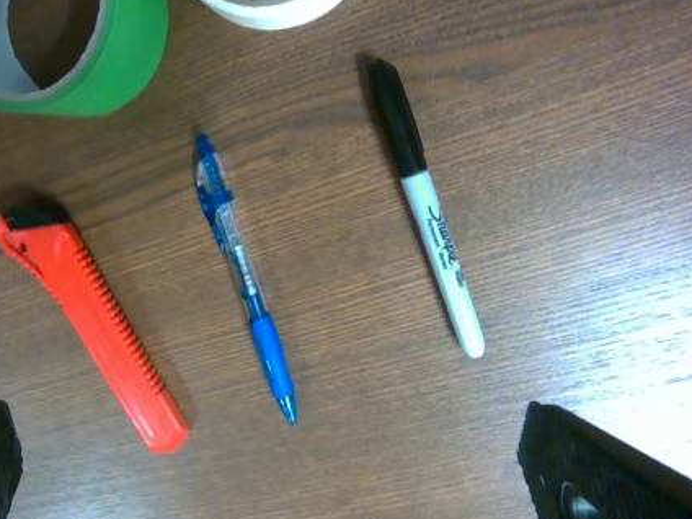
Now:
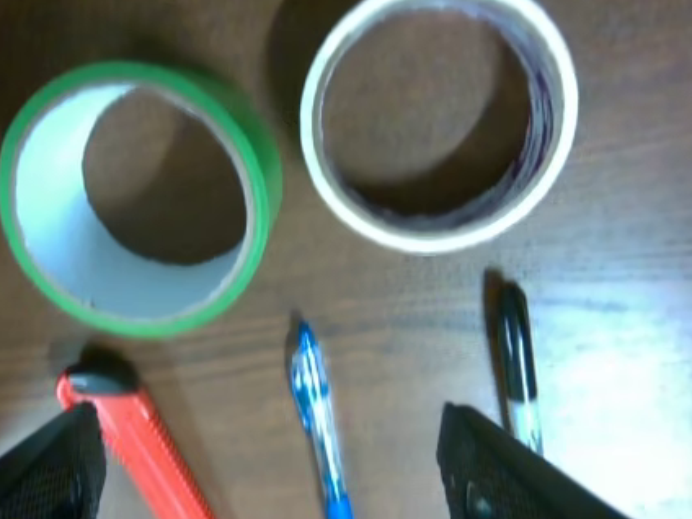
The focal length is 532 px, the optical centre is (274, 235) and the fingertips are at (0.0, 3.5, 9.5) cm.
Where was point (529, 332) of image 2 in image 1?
[408, 107]
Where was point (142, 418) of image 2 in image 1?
[69, 248]
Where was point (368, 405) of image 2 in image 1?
[276, 215]
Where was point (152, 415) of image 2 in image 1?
[81, 250]
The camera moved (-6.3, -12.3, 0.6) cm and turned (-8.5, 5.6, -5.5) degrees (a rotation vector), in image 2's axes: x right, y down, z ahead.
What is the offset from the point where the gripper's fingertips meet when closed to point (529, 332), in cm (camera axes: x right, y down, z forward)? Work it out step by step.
Same point in image 1: (408, 107)
Lens distortion: small
Without the rotation = (408, 107) rotated by (8.5, -5.6, 5.5) degrees = (374, 35)
Shift in y = 35 − 332 = -297 px
Pixels from centre = 35 − 235 = -200 px
Depth = (focal length × move down − pixels from centre × move ahead) ÷ shift = (532 × (-12.3) − (-200) × 0.6) ÷ (-297) = (-6543.6 − (-120)) ÷ (-297) = -6423.6 ÷ (-297) = 21.6 cm
Right of the camera ≈ 10.5 cm
Down from the camera ≈ 4.0 cm
From the fingertips = (right, down, depth) − fingertips = (10.5, 4.0, 21.6) − (0.0, 3.5, 9.5) = (10.5, 0.5, 12.1) cm
Would closing now pinch that exact spot? no
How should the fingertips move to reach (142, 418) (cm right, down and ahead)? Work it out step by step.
Same point in image 1: (69, 248)
Lens distortion: small
Without the rotation = (69, 248) rotated by (8.5, -5.6, 5.5) degrees = (8, 144)
Shift in y = 144 − 418 = -274 px
Pixels from centre = 144 − 235 = -91 px
Depth = (focal length × move down − pixels from centre × move ahead) ÷ shift = (532 × (-12.3) − (-91) × 0.6) ÷ (-274) = (-6543.6 − (-54.6)) ÷ (-274) = -6489 ÷ (-274) = 23.7 cm
Right of the camera = (x − centre x) × depth ÷ focal length = (142 − 274) × 23.7 ÷ 532 = -5.9 cm
Down from the camera = (y − centre y) × depth ÷ focal length = (418 − 235) × 23.7 ÷ 532 = 8.2 cm
From the fingertips = (right, down, depth) − fingertips = (-5.9, 8.2, 23.7) − (0.0, 3.5, 9.5) = (-5.9, 4.7, 14.2) cm
Would closing now pinch that exact spot? no
